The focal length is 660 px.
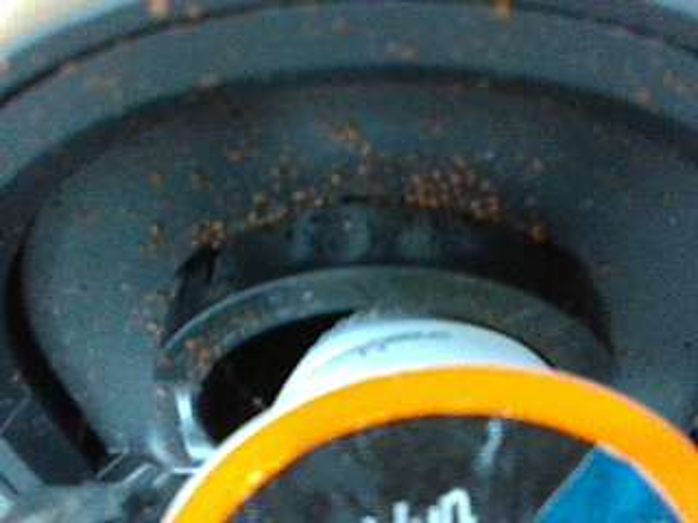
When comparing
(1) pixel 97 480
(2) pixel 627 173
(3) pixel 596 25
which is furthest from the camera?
(1) pixel 97 480

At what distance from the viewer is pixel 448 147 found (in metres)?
0.07

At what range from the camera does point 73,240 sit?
75 mm

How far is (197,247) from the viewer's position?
2.99 inches

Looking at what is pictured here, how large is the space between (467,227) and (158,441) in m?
0.07

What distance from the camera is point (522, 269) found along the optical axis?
7.0 centimetres

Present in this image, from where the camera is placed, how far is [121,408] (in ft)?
0.34

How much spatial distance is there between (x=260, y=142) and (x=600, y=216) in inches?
1.43

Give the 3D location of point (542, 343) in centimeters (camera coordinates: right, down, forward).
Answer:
(2.0, 0.9, 7.3)

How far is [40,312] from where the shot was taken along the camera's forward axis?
0.09 meters

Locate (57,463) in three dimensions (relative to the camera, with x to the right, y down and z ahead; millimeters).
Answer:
(-46, 31, 102)

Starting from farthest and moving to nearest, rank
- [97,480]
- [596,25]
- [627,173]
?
1. [97,480]
2. [627,173]
3. [596,25]

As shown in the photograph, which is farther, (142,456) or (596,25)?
(142,456)

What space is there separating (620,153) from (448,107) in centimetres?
1.8

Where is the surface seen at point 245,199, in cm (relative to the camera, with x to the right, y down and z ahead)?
(-1.2, -0.6, 7.0)

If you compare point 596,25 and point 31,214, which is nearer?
point 596,25

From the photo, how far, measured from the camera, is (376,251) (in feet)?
0.22

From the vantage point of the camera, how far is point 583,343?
7.3cm

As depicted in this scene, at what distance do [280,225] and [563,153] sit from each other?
0.098 ft

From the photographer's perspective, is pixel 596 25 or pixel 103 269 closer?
pixel 596 25

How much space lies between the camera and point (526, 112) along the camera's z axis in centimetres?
6.1

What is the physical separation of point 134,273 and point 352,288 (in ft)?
0.09
